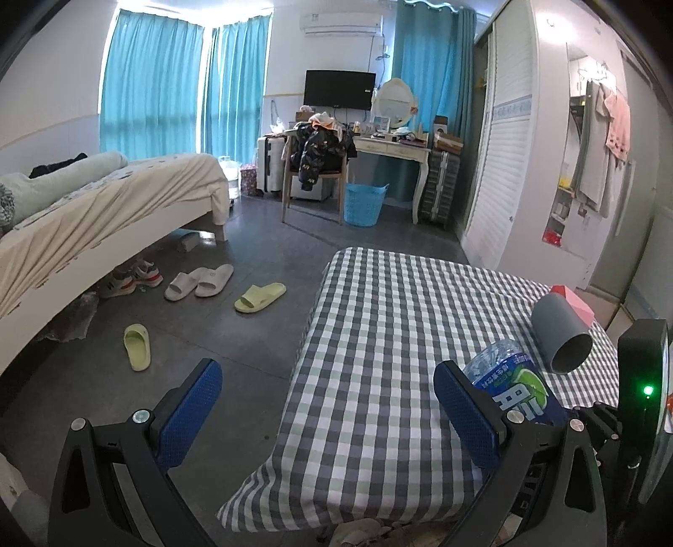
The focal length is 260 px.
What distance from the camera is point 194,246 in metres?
1.530

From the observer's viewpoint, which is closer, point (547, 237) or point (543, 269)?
point (547, 237)

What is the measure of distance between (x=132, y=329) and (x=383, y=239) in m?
1.668

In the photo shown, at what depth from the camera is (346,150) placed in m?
1.646

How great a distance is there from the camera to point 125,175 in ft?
2.910

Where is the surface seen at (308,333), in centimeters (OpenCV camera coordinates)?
(-2.1, 4.8, 27.5)

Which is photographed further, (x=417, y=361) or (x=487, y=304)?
(x=487, y=304)

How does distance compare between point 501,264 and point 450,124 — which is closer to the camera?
point 501,264

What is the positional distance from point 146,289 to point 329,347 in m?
1.267

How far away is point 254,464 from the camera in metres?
0.559

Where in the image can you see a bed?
(105, 211)

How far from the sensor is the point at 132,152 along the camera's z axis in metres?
1.910

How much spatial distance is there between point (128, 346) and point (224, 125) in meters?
3.093

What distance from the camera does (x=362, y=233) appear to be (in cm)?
191.7

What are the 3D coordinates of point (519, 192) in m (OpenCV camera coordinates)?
(0.927, -0.462, 0.930)

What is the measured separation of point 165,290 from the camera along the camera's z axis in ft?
3.671

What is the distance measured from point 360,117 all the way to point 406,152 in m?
0.738

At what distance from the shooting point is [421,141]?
192.9cm
